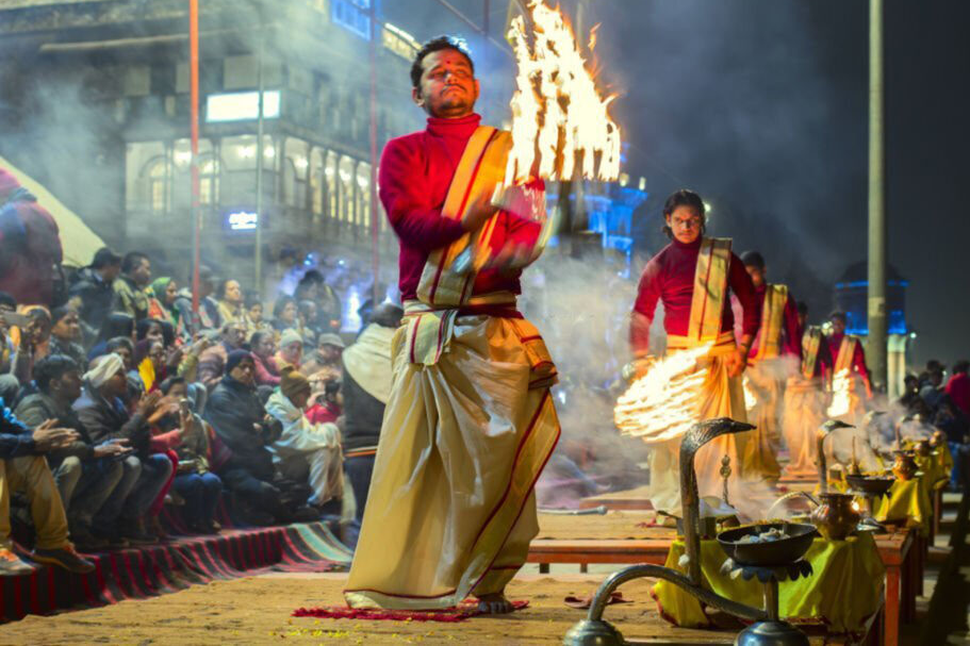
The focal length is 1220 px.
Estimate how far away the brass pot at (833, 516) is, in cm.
481.6
